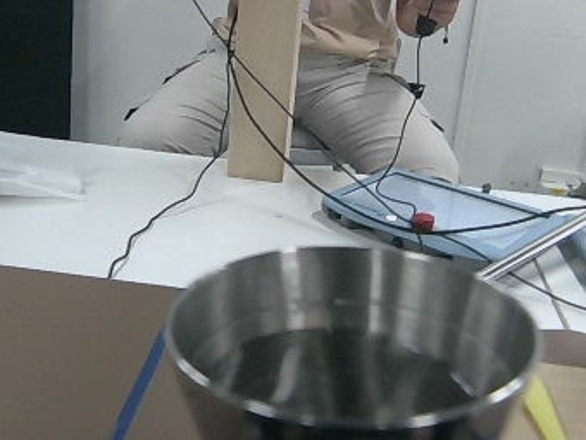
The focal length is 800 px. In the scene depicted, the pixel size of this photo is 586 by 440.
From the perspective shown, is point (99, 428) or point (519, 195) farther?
point (519, 195)

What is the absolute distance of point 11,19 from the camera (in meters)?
2.41

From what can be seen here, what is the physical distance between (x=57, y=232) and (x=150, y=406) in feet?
1.80

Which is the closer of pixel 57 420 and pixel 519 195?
pixel 57 420

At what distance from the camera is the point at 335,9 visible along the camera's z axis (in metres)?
1.66

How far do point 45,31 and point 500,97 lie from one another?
145.4 centimetres

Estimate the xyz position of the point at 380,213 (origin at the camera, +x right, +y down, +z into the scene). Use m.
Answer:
(0.122, -0.010, 1.128)

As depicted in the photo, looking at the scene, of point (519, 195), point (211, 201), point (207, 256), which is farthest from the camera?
point (519, 195)

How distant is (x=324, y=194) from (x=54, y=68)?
149.7 centimetres

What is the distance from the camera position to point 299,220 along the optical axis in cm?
116.2

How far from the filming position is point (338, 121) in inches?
62.90

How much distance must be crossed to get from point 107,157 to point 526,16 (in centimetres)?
163.1

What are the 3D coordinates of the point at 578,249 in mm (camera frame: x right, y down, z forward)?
(390, 39, 1115)

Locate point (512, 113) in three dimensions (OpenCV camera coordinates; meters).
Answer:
(0.710, -0.346, 2.595)

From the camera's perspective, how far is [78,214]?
3.634 feet

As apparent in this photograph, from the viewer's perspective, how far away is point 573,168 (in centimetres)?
264.7

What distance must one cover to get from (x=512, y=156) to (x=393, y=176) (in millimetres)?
1484

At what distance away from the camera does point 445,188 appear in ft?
4.11

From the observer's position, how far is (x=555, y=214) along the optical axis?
118.5 centimetres

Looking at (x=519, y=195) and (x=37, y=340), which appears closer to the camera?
(x=37, y=340)

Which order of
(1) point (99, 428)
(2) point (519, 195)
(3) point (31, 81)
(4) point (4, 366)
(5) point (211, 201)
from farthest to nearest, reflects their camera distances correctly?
(3) point (31, 81)
(2) point (519, 195)
(5) point (211, 201)
(4) point (4, 366)
(1) point (99, 428)

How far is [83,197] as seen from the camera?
116.9 centimetres

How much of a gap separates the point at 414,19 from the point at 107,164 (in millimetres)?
655
